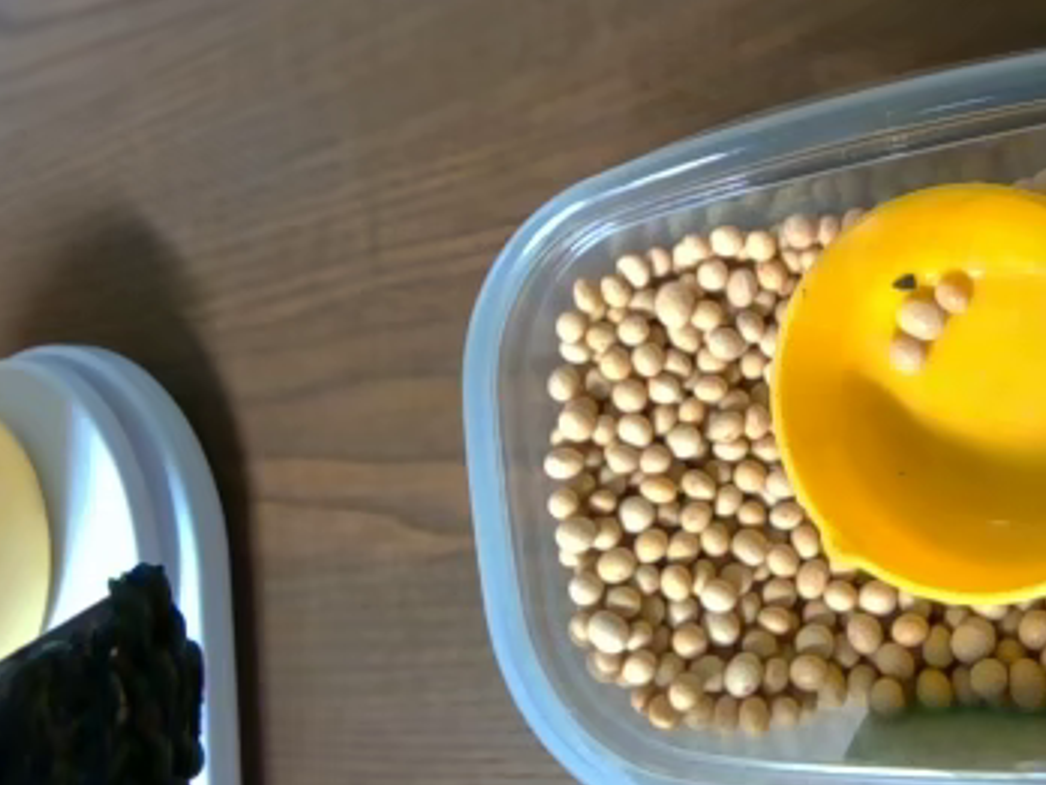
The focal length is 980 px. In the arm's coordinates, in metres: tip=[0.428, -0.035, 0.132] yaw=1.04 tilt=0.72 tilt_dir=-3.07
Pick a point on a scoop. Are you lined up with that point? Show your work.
Scoop: at (993, 464)
Spot straight below the gripper: (846, 550)
Offset right in the image ≈ 0.022 m
Offset up in the image ≈ 0.014 m
Image right, in the arm's axes = (cos(yaw), sin(yaw)) = (cos(1.04), sin(1.04)) = (0.506, 0.862)
Image up, in the arm's axes = (-sin(yaw), cos(yaw)) = (-0.862, 0.506)
Move = offset right * image right + offset up * image up = 0.022 * (0.506, 0.862) + 0.014 * (-0.862, 0.506) = (-0.001, 0.026) m
New position = tip + move = (0.428, -0.035) + (-0.001, 0.026) = (0.427, -0.009) m
Length of the move = sqrt((-0.001)^2 + 0.026^2) = 0.026 m
Lined up (within 0.02 m)? 0.026 >= 0.02, so no
